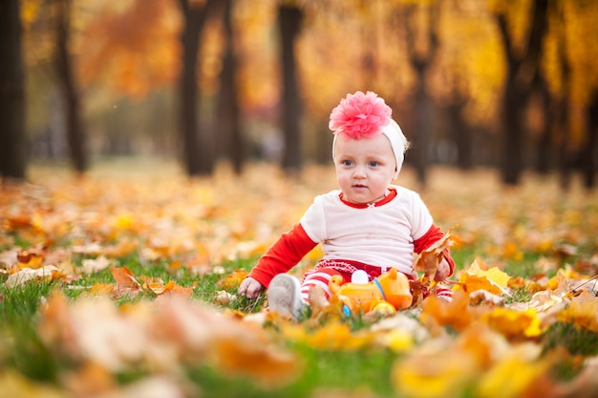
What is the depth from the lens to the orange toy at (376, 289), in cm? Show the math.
Opposite edges: (329, 299), (410, 290)
Physical span parallel to the image plane: about 36.7 cm
Span in pixels = sqrt((410 - 329)^2 + (299 - 290)^2) = 81 px
Focal length: about 620 px
Distance from the camera = focal length * physical span / span in pixels = 620 * 36.7 / 81 = 280.9 cm
